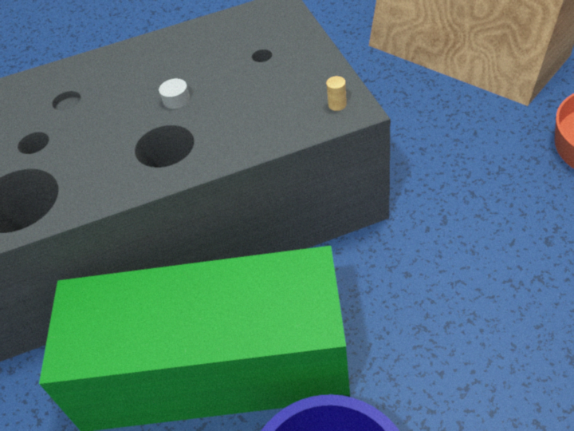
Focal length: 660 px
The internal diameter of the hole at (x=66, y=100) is 1.4cm.
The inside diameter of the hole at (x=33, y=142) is 1.4cm.
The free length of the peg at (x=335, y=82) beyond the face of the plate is 1.2cm.
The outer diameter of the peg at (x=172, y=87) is 1.3cm.
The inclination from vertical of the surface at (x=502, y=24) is 18 deg.
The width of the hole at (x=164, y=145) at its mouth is 2.6cm.
